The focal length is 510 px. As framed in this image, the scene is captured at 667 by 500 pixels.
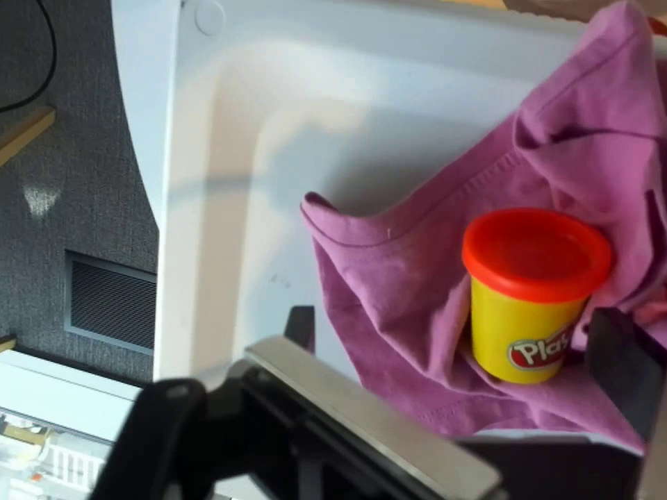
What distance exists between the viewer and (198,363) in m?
0.273

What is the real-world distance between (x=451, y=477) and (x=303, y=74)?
186 mm

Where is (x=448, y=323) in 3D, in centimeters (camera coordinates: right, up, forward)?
(4.7, -3.0, 20.6)

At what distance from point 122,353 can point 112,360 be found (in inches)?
1.78

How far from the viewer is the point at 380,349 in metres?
0.238

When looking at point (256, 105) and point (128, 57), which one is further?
point (128, 57)

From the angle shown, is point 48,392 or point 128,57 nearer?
point 128,57

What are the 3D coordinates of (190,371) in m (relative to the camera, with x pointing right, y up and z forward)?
(-0.076, -0.065, 0.275)

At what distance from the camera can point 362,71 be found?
214 mm

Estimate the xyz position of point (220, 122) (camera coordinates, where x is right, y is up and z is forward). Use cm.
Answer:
(-5.1, 5.7, 23.3)

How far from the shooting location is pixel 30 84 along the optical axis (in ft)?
4.117

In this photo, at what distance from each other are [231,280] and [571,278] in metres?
0.160

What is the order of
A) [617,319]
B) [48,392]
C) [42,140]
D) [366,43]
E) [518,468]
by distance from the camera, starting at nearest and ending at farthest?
[518,468], [617,319], [366,43], [42,140], [48,392]

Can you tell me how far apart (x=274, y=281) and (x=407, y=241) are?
0.079 meters

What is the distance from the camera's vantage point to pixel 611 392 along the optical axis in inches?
5.66

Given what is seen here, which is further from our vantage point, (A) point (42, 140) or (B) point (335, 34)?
(A) point (42, 140)

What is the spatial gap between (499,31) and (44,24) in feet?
4.297

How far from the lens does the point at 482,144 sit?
20.8 centimetres

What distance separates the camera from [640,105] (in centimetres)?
15.7

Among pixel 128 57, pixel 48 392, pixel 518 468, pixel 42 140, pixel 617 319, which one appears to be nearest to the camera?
pixel 518 468

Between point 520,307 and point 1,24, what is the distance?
57.00 inches

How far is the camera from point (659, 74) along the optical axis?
0.177m

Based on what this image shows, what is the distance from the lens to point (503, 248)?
182 millimetres
